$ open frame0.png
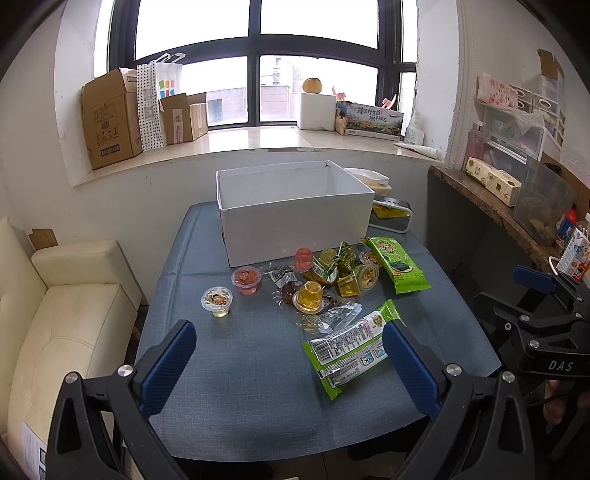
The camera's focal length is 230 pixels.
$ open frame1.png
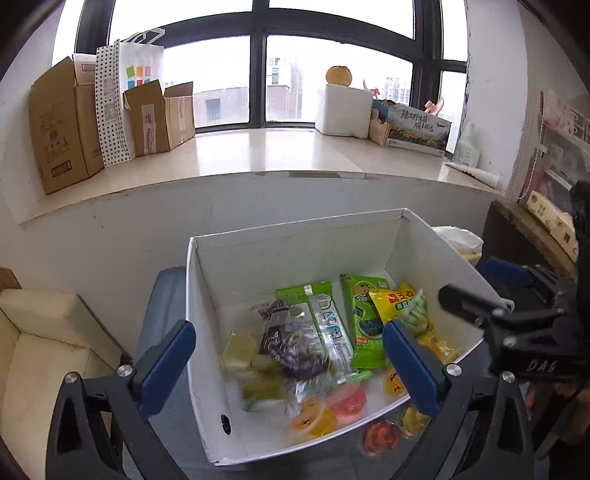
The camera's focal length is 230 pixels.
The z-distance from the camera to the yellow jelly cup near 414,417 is 163 mm.
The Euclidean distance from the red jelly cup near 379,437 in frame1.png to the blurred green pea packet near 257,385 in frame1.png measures 135 mm.
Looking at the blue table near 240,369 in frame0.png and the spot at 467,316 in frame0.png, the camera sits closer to the blue table near 240,369 in frame0.png.
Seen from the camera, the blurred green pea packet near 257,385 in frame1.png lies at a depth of 200 mm.
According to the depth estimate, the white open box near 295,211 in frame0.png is 372 mm from the camera.
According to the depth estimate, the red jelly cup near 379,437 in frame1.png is 153 mm from the camera.
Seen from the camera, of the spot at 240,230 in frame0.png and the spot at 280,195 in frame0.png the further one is the spot at 280,195 in frame0.png.
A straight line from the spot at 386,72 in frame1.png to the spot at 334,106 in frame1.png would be 428 mm long.
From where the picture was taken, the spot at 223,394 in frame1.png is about 182 mm away.
